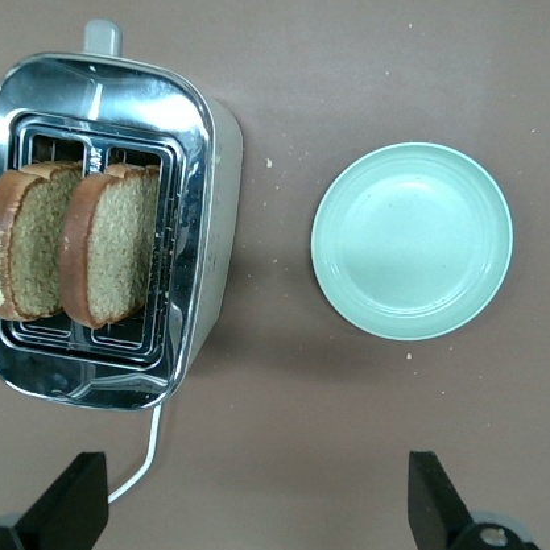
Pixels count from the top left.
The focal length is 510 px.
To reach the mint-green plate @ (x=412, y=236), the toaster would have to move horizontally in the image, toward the right.
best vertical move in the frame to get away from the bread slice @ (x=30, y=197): down
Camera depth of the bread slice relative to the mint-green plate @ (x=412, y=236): closer.
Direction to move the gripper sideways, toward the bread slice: left.
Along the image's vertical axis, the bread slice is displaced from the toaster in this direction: down.
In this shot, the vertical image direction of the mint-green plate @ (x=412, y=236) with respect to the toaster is down.
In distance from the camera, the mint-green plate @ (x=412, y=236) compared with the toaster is farther.
